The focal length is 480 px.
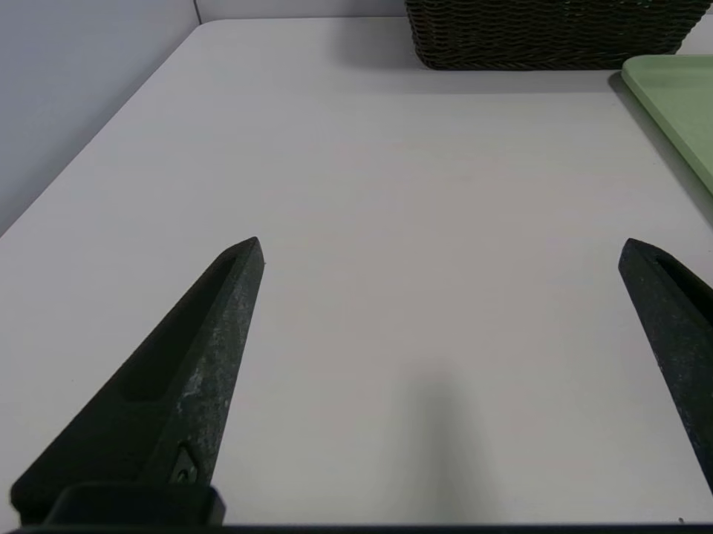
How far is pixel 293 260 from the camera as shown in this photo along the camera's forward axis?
0.268m

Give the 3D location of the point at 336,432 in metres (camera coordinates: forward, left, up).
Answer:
(0.194, 0.007, -0.066)

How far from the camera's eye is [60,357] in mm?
234

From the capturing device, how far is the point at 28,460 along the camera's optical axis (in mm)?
198

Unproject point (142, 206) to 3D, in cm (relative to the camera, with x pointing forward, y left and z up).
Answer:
(31.5, 13.4, 3.8)

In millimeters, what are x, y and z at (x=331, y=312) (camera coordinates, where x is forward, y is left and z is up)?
(239, 12, -22)

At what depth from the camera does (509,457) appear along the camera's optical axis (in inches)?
7.06

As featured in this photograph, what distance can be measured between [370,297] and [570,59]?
321 millimetres

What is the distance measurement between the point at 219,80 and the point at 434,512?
16.10 inches

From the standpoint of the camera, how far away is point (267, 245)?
27.9 centimetres

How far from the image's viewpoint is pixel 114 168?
13.77 inches

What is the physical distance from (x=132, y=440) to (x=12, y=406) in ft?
0.626

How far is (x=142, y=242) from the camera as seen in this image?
28.9 centimetres

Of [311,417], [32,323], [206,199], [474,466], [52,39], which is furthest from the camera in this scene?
[52,39]

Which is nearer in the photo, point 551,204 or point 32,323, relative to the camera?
point 32,323

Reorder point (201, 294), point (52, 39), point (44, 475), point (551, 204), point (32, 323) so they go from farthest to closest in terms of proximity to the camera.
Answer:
point (52, 39), point (551, 204), point (32, 323), point (201, 294), point (44, 475)

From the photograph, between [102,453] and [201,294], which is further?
[201,294]

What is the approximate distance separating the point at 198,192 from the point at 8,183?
0.117 metres

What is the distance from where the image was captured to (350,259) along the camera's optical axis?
264 millimetres

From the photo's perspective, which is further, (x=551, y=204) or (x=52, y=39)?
(x=52, y=39)

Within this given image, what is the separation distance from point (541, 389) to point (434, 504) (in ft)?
0.217

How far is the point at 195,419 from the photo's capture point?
0.266 feet

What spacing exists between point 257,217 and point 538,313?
0.567 ft
